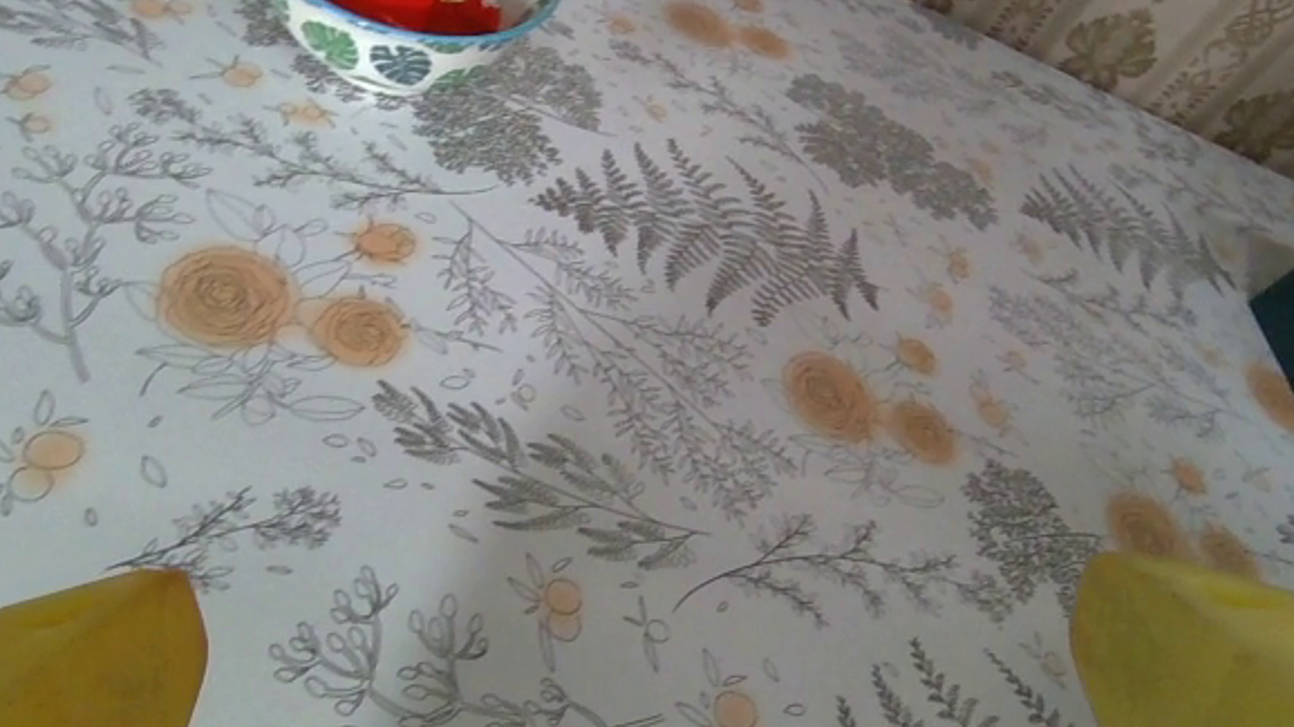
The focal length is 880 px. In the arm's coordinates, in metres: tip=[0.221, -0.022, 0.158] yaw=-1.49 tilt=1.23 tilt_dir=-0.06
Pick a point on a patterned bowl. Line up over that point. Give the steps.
Patterned bowl: pixel (401, 61)
Spot straight below the gripper: below the picture
Offset right in the picture ≈ -0.044 m
Offset up in the picture ≈ 0.233 m
Picture right, in the arm's axes = (cos(yaw), sin(yaw)) = (cos(-1.49), sin(-1.49)) = (0.081, -0.997)
Picture up, in the arm's axes = (-sin(yaw), cos(yaw)) = (0.997, 0.081)
Move = offset right × picture right + offset up × picture up = -0.044 × (0.081, -0.997) + 0.233 × (0.997, 0.081) = (0.229, 0.063) m
Goal = tip + move = (0.221, -0.022) + (0.229, 0.063) = (0.450, 0.041) m
Length of the move = √(0.229² + 0.063²) = 0.238 m
Lined up to begin with (within 0.02 m)? 0.238 ≥ 0.02, so no
